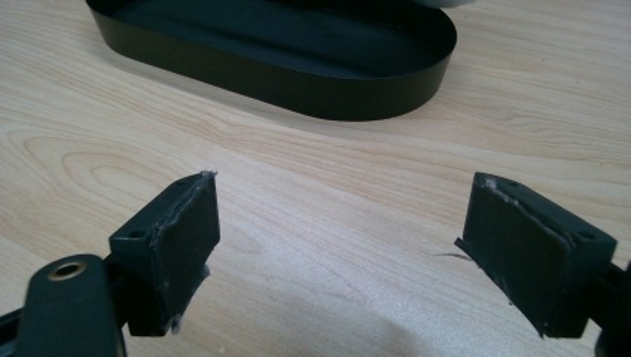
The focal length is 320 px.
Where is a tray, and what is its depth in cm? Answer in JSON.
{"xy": [298, 82], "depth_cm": 18.8}
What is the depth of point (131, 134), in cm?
18.8
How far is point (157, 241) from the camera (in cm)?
6.3
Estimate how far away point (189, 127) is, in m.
0.194
